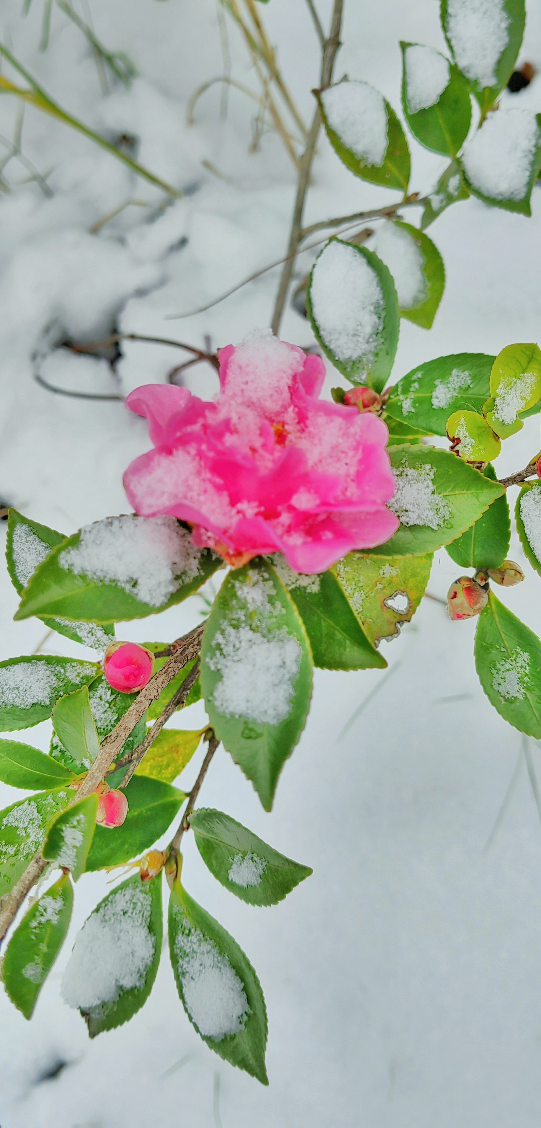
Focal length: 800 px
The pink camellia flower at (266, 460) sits 18.4 centimeters from the camera.
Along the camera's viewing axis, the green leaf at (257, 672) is 18.7 centimeters out.
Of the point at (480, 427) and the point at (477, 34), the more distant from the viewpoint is the point at (477, 34).
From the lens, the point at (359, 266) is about 23.9 centimeters away.
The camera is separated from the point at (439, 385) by 24.6 centimeters.
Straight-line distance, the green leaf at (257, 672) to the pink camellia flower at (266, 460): 4.9 centimeters.
